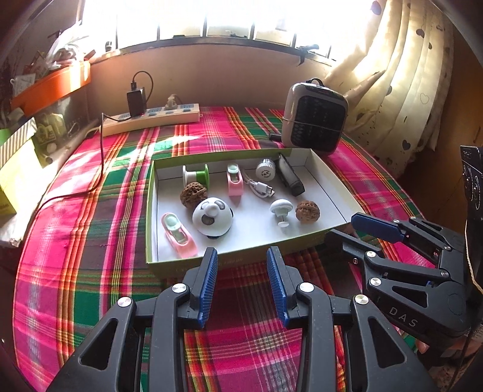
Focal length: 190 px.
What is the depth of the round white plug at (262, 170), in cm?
25.6
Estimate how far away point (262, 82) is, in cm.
48.6
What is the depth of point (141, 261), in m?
0.162
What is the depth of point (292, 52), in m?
0.417
